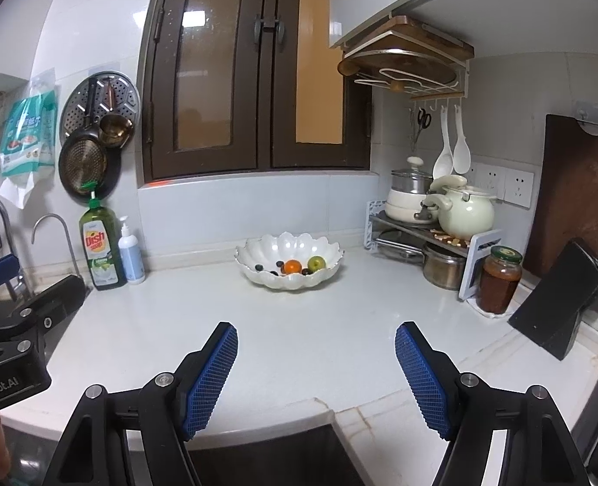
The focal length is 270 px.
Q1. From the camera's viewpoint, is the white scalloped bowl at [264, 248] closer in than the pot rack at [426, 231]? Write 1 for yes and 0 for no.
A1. 0

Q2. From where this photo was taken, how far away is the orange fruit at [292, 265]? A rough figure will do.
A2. About 68 cm

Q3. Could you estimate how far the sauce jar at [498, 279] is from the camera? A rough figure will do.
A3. About 46 cm

